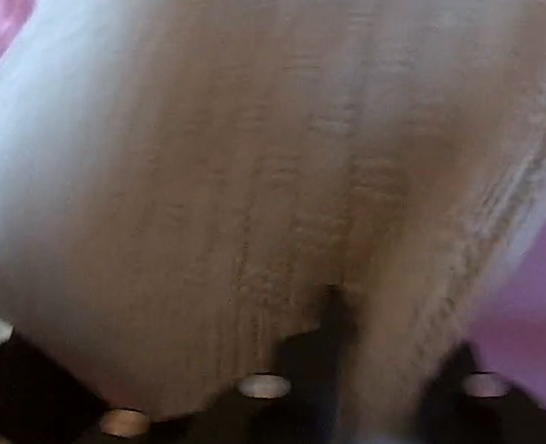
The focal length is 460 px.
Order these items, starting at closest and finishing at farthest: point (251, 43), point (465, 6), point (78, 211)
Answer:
point (465, 6) < point (251, 43) < point (78, 211)

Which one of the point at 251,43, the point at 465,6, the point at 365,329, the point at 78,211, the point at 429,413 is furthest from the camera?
the point at 78,211

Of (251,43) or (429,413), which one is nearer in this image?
(429,413)

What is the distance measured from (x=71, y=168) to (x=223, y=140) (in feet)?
0.354

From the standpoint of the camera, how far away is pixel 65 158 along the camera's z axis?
0.237 meters

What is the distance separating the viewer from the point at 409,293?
99mm

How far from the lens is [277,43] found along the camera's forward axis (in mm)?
171

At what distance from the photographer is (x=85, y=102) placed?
9.39 inches

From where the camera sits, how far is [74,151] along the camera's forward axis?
0.233 metres

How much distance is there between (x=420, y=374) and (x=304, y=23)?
0.135 m

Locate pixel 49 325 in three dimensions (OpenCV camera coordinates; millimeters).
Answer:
(-127, 58, 230)

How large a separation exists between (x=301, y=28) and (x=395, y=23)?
4.0 cm

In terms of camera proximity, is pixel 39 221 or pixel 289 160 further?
pixel 39 221

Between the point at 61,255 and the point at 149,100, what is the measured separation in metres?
0.092

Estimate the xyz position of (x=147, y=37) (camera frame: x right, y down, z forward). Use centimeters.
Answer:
(-7.0, -9.4, 22.2)

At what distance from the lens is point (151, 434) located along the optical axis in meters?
0.078

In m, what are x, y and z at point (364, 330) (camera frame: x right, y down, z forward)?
(0.020, 0.025, 0.102)

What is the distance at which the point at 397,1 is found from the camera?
145mm

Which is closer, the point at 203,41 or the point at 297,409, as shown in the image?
the point at 297,409

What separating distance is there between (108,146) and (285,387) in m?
0.173

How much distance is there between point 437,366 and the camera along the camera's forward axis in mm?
89

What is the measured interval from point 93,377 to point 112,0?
21.8 centimetres

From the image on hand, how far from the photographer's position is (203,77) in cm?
19.1
